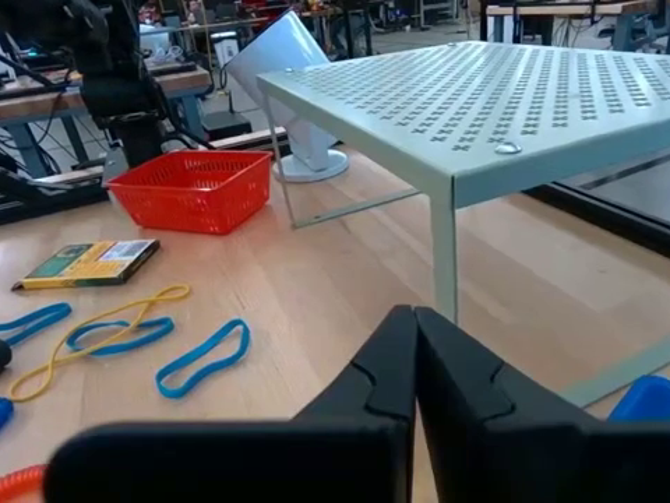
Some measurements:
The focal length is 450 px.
Query: What distance is the blue basket located at (658,400) from the robot's fingertips (inches)? Number only.
Result: 5.1
Query: what correction lines the end effector up with the small blue plastic strip located at (170,391)? horizontal and vertical
I need it in inches. Number only. Use signs: + is right and up.
Result: -5.3, -4.8
Query: how far do I still have to push forward to be even with the small blue plastic strip located at (170,391)
I need it in inches. Number only.
Result: 5.2
